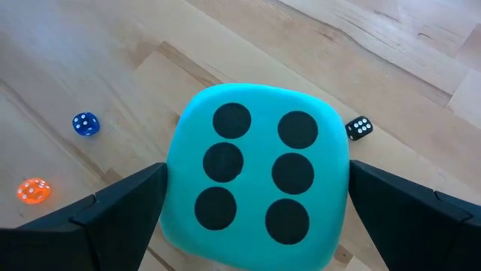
Right now, the teal die located at (255, 177) is 0.01 m from the gripper tips.
